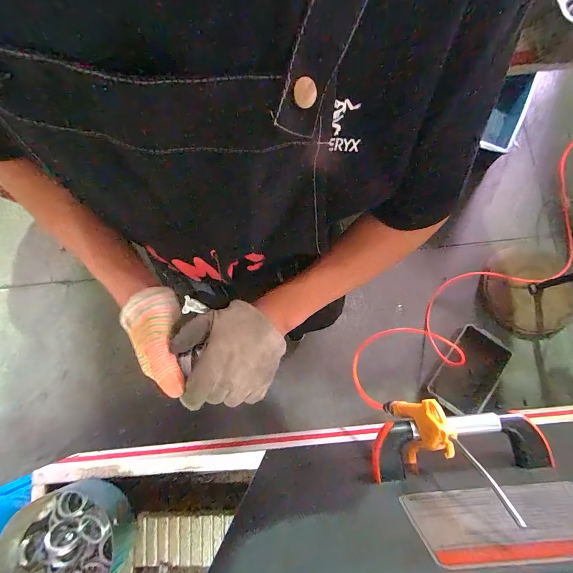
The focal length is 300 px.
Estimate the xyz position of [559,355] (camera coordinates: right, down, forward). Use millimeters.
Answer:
(1177, 300, 1224)

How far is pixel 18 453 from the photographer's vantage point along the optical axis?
1.27m

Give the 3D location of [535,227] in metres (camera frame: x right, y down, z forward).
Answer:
(1.195, -0.278, 1.392)

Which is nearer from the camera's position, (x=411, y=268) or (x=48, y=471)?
(x=48, y=471)

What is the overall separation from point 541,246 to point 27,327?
2479 millimetres

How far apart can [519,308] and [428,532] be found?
1.32 meters

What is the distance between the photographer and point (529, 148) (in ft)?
4.89

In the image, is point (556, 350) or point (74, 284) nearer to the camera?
point (556, 350)

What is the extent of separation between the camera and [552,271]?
134.2 centimetres

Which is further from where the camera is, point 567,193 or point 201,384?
point 567,193

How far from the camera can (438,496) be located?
308mm

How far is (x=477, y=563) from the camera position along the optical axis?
0.21 meters

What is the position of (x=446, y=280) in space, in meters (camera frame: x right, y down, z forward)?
(0.750, -0.025, 1.368)

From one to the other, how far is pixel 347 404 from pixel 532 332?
31.98 inches

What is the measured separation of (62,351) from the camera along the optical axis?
1414 millimetres

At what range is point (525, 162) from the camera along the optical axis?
148.6cm

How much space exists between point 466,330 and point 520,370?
10.95 inches

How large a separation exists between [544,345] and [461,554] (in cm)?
140.9

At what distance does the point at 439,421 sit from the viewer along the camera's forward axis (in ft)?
1.07

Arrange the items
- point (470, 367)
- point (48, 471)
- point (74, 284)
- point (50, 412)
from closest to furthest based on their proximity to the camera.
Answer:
point (48, 471) < point (470, 367) < point (50, 412) < point (74, 284)

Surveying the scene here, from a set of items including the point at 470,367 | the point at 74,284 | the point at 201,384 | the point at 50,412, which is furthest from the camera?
the point at 74,284

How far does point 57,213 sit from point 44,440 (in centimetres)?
141.9

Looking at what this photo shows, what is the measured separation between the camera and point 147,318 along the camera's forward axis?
0.990 feet
